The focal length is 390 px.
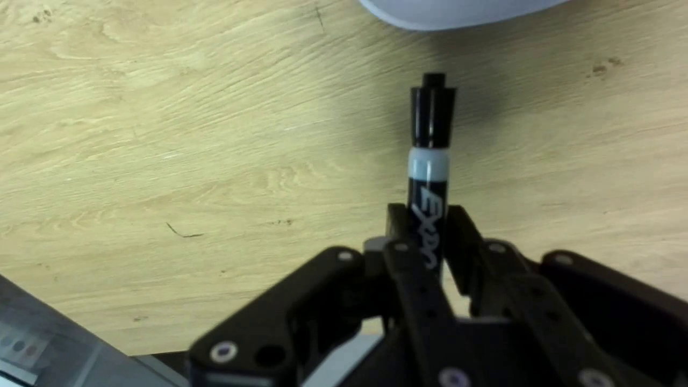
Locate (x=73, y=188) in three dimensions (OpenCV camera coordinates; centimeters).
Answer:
(-27.6, -0.5, 39.7)

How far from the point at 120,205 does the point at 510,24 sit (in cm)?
39.9

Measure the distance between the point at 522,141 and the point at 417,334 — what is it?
11.37 inches

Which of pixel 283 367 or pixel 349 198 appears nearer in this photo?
pixel 283 367

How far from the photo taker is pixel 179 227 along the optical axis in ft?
1.433

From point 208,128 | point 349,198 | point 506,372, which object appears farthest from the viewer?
point 349,198

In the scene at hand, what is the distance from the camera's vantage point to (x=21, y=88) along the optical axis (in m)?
0.316

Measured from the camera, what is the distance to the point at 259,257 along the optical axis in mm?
466

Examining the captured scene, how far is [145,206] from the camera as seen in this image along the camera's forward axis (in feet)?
1.359

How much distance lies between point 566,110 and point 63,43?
380mm

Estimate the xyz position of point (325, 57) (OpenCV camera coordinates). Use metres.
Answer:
(-0.016, -0.099, 0.286)

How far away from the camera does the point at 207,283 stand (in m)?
0.513

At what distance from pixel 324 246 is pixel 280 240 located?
1.96 inches

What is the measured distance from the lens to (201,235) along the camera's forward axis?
1.462 feet

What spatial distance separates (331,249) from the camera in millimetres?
124

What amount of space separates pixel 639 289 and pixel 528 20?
21.1cm

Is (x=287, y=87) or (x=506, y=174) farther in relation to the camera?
(x=506, y=174)

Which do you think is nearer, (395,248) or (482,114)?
(395,248)

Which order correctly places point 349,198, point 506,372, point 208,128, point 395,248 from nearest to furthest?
point 506,372
point 395,248
point 208,128
point 349,198

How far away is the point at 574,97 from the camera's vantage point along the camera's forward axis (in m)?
0.297

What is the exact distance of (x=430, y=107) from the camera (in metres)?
0.160

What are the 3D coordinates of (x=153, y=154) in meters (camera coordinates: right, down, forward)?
(-0.178, -0.036, 0.361)

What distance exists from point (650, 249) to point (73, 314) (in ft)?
2.437
